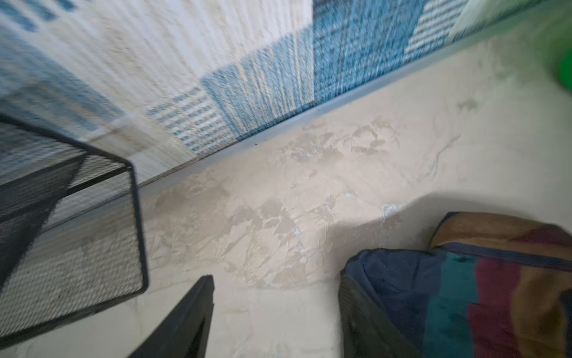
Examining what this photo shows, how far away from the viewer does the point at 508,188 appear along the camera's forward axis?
8.60 inches

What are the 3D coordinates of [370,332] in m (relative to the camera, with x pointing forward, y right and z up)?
(0.070, 0.034, -0.052)

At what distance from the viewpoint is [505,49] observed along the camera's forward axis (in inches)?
10.33

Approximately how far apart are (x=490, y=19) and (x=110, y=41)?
0.47m

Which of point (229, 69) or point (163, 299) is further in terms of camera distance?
point (163, 299)

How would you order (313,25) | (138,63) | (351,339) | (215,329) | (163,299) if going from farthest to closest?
1. (163,299)
2. (215,329)
3. (313,25)
4. (138,63)
5. (351,339)

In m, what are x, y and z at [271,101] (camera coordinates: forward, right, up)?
(0.273, -0.004, 0.091)

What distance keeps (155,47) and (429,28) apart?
0.33 metres

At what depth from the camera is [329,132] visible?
275 mm

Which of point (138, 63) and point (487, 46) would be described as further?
point (487, 46)

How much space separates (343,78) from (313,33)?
0.10 m

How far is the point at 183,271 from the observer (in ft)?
0.84

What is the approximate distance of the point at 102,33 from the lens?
0.15m

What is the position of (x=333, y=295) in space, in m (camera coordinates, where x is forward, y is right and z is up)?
(0.220, 0.065, -0.126)

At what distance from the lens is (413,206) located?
23.0cm

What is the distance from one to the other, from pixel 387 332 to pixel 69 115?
285mm

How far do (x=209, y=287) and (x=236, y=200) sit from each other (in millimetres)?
185

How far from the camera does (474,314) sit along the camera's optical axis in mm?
186

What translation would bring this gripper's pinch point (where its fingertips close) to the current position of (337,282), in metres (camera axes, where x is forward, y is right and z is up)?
(0.128, 0.072, -0.063)

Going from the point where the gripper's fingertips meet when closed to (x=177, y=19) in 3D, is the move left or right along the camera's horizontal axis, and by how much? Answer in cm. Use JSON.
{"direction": "left", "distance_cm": 7.6}

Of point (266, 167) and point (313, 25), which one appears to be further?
point (266, 167)

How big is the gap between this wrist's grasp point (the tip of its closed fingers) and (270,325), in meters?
0.17

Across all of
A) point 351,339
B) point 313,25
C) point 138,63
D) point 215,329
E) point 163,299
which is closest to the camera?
point 351,339

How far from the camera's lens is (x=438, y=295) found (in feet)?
0.62

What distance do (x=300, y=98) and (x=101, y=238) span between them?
0.35 meters

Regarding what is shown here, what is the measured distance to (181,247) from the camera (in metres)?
0.27

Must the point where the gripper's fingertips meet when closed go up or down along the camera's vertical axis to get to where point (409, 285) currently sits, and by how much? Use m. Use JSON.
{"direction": "down", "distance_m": 0.049}
